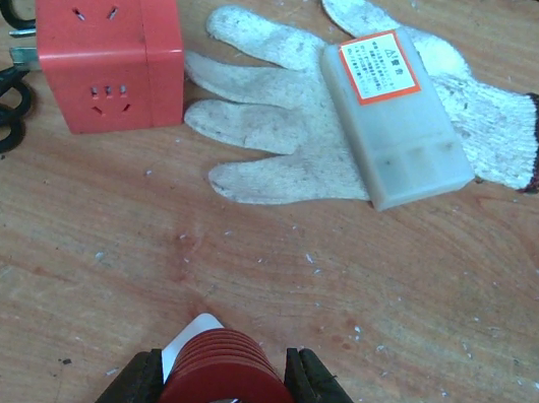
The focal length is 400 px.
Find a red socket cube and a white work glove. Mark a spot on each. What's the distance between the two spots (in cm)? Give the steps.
Red socket cube: pixel (105, 54), depth: about 16.0 cm
White work glove: pixel (288, 135), depth: about 21.3 cm
Gap in the image plane: about 8.5 cm
Depth gap = 21.3 - 16.0 = 5.3 cm
Total distance = sqrt(gap in the image plane^2 + depth gap^2) = sqrt(8.5^2 + 5.3^2) = 10.0 cm
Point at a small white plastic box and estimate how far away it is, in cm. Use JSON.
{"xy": [396, 116], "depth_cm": 20.7}
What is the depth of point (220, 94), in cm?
21.6
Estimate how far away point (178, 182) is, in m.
0.209
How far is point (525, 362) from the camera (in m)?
0.200
